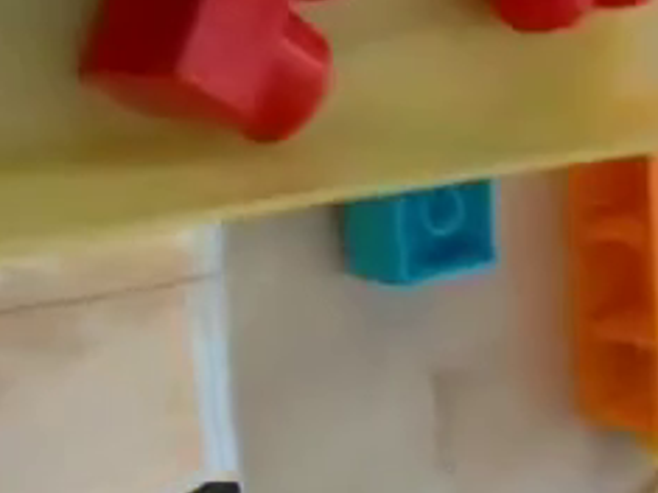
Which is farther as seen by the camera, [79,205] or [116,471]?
[116,471]

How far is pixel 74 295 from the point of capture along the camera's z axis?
16.7cm

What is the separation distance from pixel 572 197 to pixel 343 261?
3.45 inches

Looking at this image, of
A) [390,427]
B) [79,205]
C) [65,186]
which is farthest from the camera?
[390,427]

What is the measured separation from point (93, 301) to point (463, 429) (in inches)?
5.04

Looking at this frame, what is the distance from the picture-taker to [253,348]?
0.212 m

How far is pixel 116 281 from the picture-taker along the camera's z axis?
0.563ft

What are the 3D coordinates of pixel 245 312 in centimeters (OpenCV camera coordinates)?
(-1.9, 1.5, 21.0)

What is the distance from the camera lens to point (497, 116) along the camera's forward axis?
9.96 inches

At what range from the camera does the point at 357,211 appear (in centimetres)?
21.9

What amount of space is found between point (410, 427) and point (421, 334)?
0.084ft

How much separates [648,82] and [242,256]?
0.147m

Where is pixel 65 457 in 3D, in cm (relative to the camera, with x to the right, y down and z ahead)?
(-4.9, 3.9, 16.7)

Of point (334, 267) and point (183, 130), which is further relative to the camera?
point (334, 267)

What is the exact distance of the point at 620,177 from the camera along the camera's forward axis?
0.867 ft

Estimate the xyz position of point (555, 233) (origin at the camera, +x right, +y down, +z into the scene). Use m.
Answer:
(0.069, -0.004, 0.275)

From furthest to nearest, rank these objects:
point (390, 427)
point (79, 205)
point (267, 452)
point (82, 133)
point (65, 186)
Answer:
point (390, 427) → point (267, 452) → point (82, 133) → point (65, 186) → point (79, 205)

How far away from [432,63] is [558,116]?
0.169 ft

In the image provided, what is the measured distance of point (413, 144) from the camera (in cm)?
23.3

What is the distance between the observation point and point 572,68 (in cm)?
27.0

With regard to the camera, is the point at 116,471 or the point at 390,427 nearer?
the point at 116,471

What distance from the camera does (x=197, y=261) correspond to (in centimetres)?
18.1

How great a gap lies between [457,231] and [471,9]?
2.42 inches
